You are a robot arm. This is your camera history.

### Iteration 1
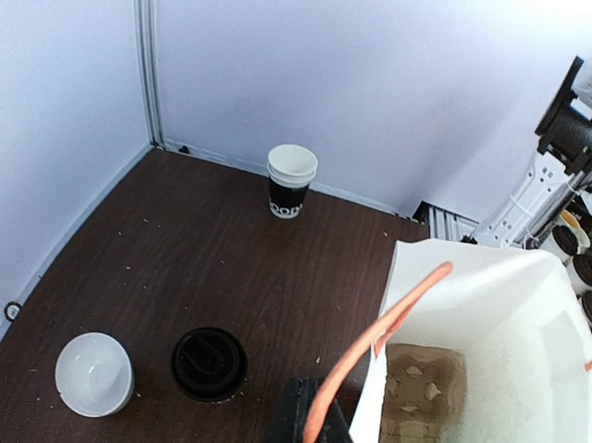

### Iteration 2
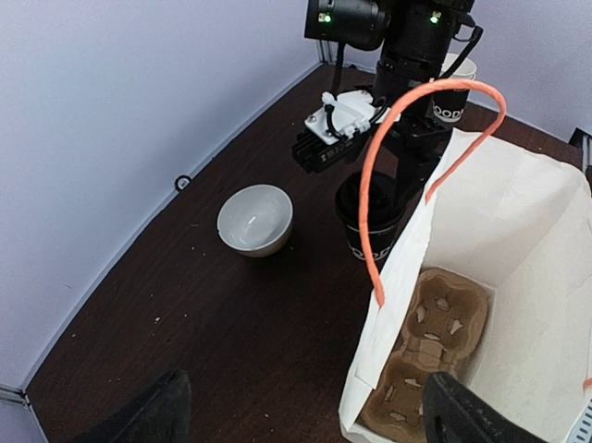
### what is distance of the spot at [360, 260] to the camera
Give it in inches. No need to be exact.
18 in

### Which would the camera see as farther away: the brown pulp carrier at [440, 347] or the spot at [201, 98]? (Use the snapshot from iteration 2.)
the spot at [201, 98]

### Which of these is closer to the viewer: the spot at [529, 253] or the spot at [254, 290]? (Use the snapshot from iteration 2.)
the spot at [529, 253]

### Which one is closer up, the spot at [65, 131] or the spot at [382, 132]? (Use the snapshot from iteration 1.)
the spot at [65, 131]

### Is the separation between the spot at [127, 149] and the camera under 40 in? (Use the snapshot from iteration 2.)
yes

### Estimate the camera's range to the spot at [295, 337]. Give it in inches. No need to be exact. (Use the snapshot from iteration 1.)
18 in

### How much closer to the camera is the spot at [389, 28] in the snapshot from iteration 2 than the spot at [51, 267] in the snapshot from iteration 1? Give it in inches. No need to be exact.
9 in

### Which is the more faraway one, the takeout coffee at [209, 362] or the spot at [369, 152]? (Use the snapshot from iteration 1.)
the spot at [369, 152]

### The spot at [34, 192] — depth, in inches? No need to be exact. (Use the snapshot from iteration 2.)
15 in

